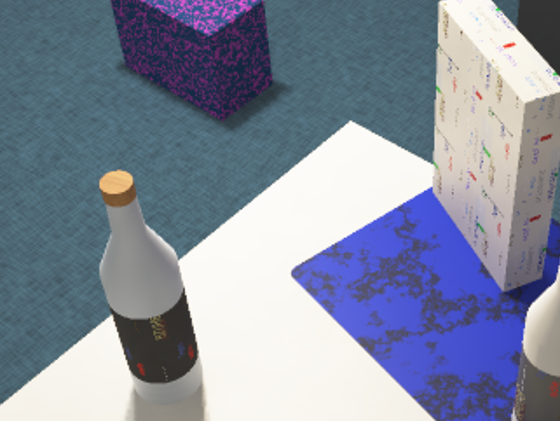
> please estimate depth for the box at (496,137)
A. 115.1 cm
B. 62.1 cm
A
> Is it the case that the spot at (91,86) lies farther from the camera than the bottle at (147,299)?
A. No
B. Yes
B
> Distance of the bottle at (147,299) relative to the box at (496,137)?
A. 12.0 cm
B. 6.6 cm
C. 40.2 cm
D. 22.0 cm
C
> From the spot at (117,173), how far is the spot at (128,282)?
A. 22.8 cm
B. 5.3 cm
C. 11.0 cm
C
> If you measured straight from the spot at (477,41) to the spot at (501,156) with a ruler, what would you get?
A. 7.4 cm
B. 12.5 cm
C. 4.4 cm
D. 2.6 cm
B
